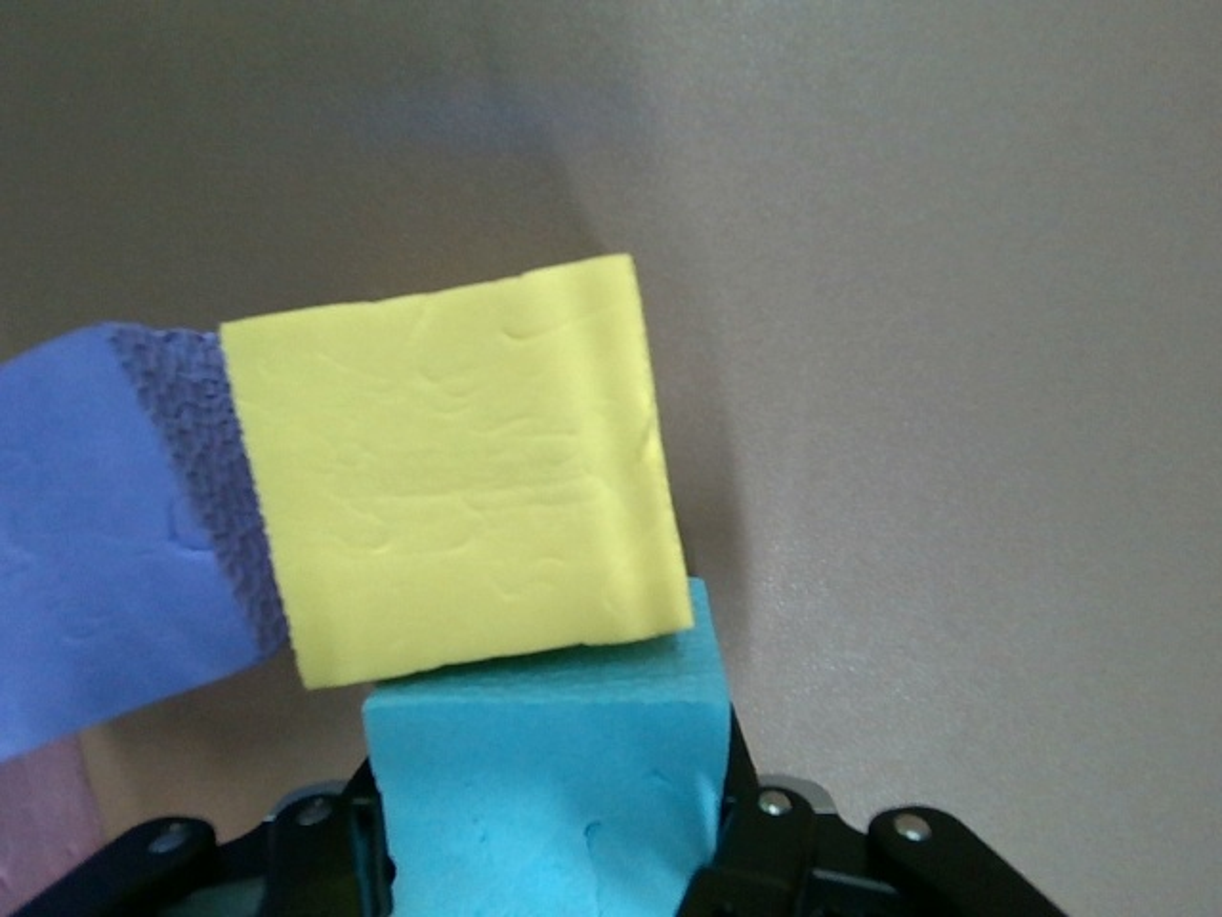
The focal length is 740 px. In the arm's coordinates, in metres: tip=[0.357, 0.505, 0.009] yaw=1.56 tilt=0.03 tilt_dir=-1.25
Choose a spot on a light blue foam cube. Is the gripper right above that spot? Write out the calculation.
Light blue foam cube: at (543, 786)
Spot straight below the gripper: (566, 730)
Offset right in the picture ≈ 0.001 m
Offset up in the picture ≈ 0.016 m (measured parallel to the ground, though from here the point appears below the landing spot)
Picture right, in the arm's axes = (cos(yaw), sin(yaw)) = (cos(1.56), sin(1.56)) = (0.011, 1.000)
Picture up, in the arm's axes = (-sin(yaw), cos(yaw)) = (-1.000, 0.011)
Move = offset right × picture right + offset up × picture up = 0.001 × (0.011, 1.000) + 0.016 × (-1.000, 0.011) = (-0.016, 0.001) m
Goal = tip + move = (0.357, 0.505) + (-0.016, 0.001) = (0.341, 0.506) m
Length of the move = √((-0.016)² + 0.001²) = 0.016 m
Lined up (within 0.02 m)? 0.016 < 0.02, so yes
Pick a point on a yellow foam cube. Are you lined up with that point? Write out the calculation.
Yellow foam cube: at (459, 470)
Spot straight below the gripper: (566, 730)
Offset right in the picture ≈ -0.011 m
Offset up in the picture ≈ 0.065 m
Picture right, in the arm's axes = (cos(yaw), sin(yaw)) = (cos(1.56), sin(1.56)) = (0.011, 1.000)
Picture up, in the arm's axes = (-sin(yaw), cos(yaw)) = (-1.000, 0.011)
Move = offset right × picture right + offset up × picture up = -0.011 × (0.011, 1.000) + 0.065 × (-1.000, 0.011) = (-0.065, -0.010) m
Goal = tip + move = (0.357, 0.505) + (-0.065, -0.010) = (0.292, 0.495) m
Length of the move = √((-0.065)² + (-0.010)²) = 0.066 m
Lined up (within 0.02 m)? 0.066 ≥ 0.02, so no
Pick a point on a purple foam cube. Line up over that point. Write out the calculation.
Purple foam cube: at (94, 575)
Spot straight below the gripper: (566, 730)
Offset right in the picture ≈ -0.071 m
Offset up in the picture ≈ 0.048 m
Picture right, in the arm's axes = (cos(yaw), sin(yaw)) = (cos(1.56), sin(1.56)) = (0.011, 1.000)
Picture up, in the arm's axes = (-sin(yaw), cos(yaw)) = (-1.000, 0.011)
Move = offset right × picture right + offset up × picture up = -0.071 × (0.011, 1.000) + 0.048 × (-1.000, 0.011) = (-0.049, -0.070) m
Goal = tip + move = (0.357, 0.505) + (-0.049, -0.070) = (0.308, 0.435) m
Length of the move = √((-0.049)² + (-0.070)²) = 0.085 m
Lined up to begin with (within 0.02 m)? 0.085 ≥ 0.02, so no
